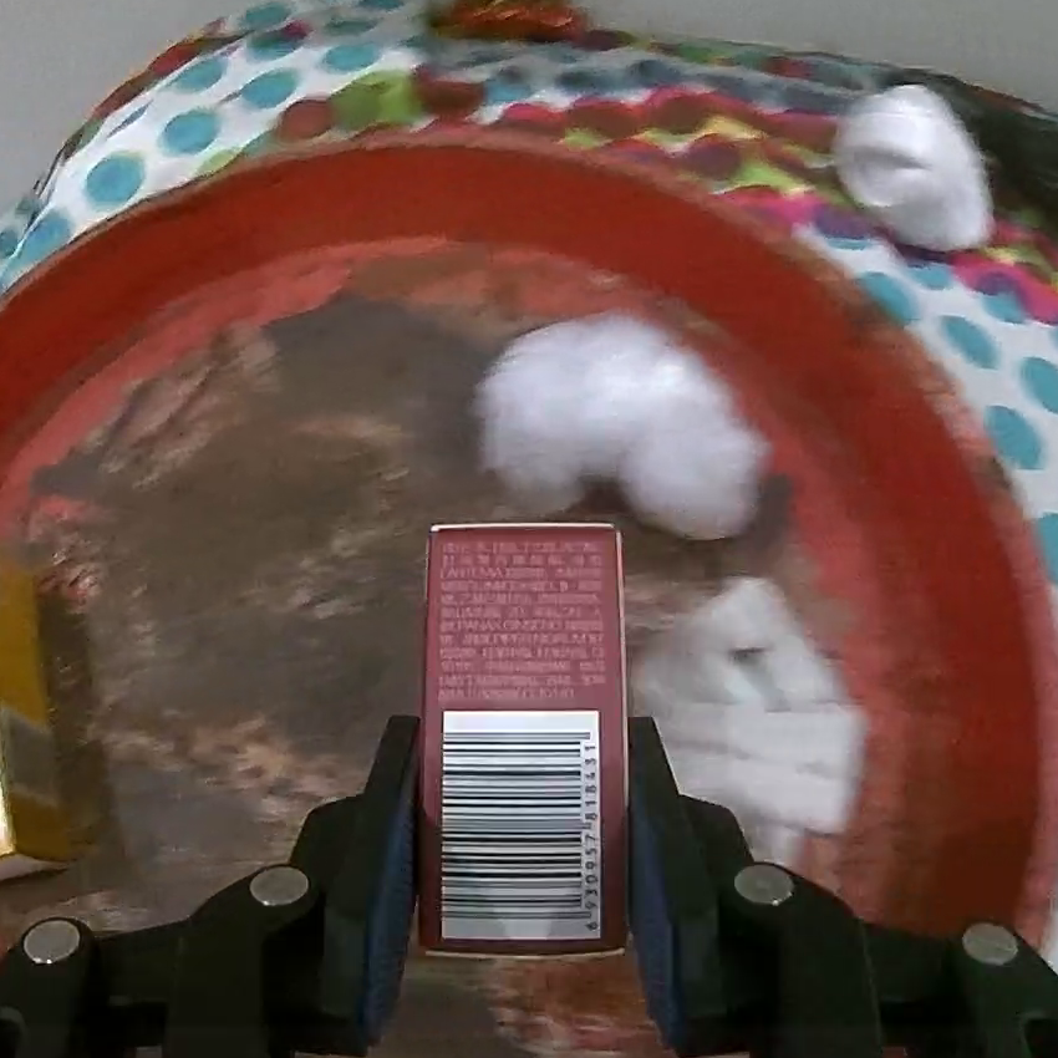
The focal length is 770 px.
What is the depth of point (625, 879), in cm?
9.4
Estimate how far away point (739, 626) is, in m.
0.146
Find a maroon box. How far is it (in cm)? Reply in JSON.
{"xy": [522, 659], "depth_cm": 10.6}
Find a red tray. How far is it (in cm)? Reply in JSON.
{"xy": [210, 417], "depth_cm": 21.2}
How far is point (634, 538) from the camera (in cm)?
19.3
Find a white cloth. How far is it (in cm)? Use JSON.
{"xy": [909, 164], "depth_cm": 21.5}
